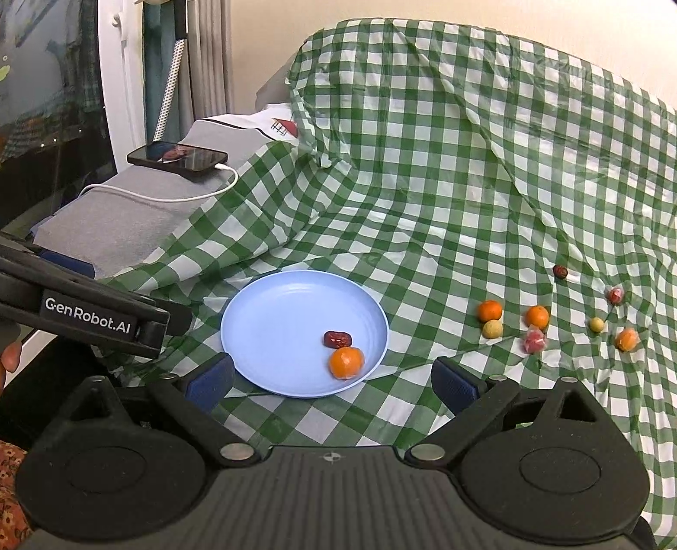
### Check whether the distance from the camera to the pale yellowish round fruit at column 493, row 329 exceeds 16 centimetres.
yep

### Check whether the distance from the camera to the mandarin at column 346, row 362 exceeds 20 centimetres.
yep

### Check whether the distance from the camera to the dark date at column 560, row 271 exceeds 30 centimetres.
yep

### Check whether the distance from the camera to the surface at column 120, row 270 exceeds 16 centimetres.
yep

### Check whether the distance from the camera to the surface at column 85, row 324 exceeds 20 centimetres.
nope

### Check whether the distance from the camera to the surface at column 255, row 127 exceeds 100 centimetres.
nope

